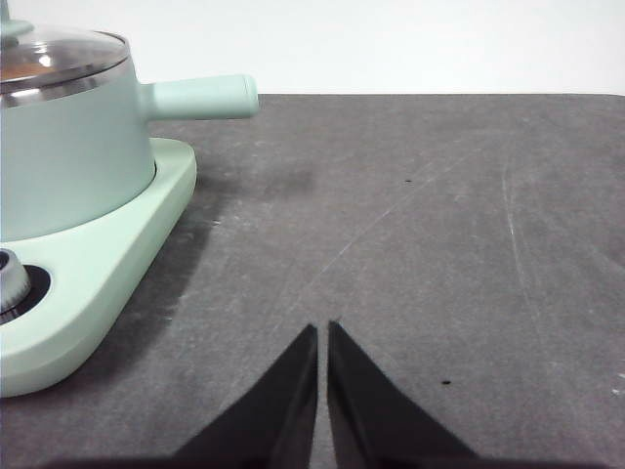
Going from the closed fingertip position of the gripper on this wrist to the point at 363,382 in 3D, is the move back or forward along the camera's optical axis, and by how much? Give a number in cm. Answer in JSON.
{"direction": "back", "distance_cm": 3.5}

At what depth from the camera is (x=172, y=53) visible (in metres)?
0.666

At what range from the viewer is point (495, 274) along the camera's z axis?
324 millimetres

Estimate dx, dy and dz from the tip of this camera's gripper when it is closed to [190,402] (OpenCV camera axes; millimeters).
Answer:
(-70, 61, 114)

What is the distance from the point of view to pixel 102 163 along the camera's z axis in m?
0.279

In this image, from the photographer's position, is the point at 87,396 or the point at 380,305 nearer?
the point at 87,396

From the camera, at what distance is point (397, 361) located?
0.259m

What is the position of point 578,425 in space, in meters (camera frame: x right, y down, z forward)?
(0.131, 0.098, 0.224)

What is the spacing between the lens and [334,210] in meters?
0.400

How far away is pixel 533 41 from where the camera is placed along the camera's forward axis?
63.0cm

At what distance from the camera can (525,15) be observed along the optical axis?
613mm

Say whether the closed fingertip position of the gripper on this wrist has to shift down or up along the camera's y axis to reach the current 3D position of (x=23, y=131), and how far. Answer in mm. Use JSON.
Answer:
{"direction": "up", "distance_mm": 85}

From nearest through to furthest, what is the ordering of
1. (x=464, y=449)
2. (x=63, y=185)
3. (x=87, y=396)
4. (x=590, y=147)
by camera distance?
(x=464, y=449), (x=87, y=396), (x=63, y=185), (x=590, y=147)

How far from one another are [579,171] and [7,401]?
51.5cm

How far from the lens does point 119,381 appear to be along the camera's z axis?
0.249 metres

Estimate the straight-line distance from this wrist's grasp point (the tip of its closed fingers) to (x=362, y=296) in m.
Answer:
0.185

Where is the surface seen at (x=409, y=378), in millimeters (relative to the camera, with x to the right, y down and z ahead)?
(50, 82, 249)

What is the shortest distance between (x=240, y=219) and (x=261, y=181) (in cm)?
7.3

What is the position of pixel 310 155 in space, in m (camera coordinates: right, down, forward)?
(-0.012, -0.088, 0.502)

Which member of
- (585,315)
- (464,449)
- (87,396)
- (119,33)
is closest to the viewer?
(464,449)

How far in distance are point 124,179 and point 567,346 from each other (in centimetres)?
30.1

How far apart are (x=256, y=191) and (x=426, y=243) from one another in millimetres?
175

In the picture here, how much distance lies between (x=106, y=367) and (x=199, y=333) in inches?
2.13

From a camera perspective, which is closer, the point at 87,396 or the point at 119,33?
the point at 87,396

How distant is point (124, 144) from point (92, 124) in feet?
0.094

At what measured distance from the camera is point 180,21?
0.642 metres
